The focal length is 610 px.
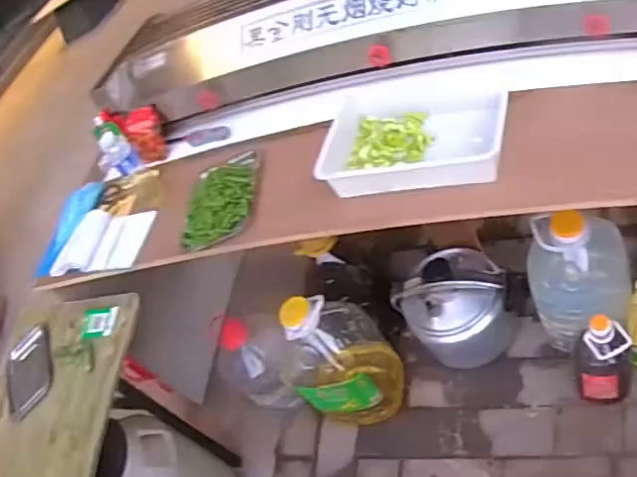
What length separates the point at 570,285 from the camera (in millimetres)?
1420

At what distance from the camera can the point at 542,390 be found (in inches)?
60.35

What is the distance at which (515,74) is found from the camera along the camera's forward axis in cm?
110.5

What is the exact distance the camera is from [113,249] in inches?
54.48

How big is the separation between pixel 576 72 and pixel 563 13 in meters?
0.12

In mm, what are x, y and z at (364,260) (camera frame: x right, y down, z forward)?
(130, 61, 1699)

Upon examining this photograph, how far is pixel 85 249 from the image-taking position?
1406 millimetres

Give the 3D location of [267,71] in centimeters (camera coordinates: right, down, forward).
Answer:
(-13.7, -36.9, 134.4)

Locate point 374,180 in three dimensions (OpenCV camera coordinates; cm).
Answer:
(10.1, -10.4, 111.8)

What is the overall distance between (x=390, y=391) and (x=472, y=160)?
0.86 meters

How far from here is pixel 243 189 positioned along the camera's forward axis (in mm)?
1245

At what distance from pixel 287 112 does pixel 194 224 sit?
30.7cm

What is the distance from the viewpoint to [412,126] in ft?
3.85

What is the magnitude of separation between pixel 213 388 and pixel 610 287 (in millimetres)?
1240

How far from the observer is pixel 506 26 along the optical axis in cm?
108.6

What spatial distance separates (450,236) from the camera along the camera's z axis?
64.88 inches
